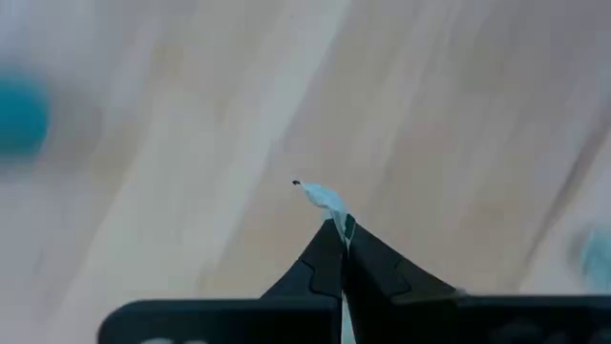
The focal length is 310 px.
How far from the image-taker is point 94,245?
22.1 cm

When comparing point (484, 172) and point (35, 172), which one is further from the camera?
point (35, 172)

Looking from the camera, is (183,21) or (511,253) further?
(183,21)

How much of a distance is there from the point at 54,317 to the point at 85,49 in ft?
0.652

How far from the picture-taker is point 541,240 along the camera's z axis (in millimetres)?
201

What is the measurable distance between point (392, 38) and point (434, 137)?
0.074m

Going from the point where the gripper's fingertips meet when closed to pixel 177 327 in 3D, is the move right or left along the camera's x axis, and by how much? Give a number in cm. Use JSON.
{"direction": "left", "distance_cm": 2.5}

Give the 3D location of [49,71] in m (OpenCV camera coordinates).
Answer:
(-0.198, -0.079, 0.233)

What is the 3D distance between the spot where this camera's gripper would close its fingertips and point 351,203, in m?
0.103

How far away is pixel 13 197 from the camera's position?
0.226 metres

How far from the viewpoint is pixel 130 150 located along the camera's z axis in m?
0.223

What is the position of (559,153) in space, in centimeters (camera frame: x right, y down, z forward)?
(16.7, -1.5, 20.3)

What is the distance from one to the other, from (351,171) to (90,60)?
0.698 feet

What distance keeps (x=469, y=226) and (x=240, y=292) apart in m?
0.161

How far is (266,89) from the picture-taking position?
8.62 inches

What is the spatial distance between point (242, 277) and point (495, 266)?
0.169 meters

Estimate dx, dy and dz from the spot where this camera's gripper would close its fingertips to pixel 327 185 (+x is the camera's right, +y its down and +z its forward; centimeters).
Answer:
(0.3, -1.2, 10.3)

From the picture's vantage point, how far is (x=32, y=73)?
0.234m

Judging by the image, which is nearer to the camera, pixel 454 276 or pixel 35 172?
pixel 454 276

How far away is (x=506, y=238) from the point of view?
0.665 ft

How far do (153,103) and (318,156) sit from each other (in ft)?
0.416

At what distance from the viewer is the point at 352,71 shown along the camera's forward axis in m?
0.215

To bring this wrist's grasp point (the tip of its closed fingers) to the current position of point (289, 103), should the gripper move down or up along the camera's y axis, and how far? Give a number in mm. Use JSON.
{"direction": "up", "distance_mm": 69}

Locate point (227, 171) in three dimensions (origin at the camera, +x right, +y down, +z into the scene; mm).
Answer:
(-57, -3, 217)

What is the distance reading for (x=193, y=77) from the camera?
0.223 metres
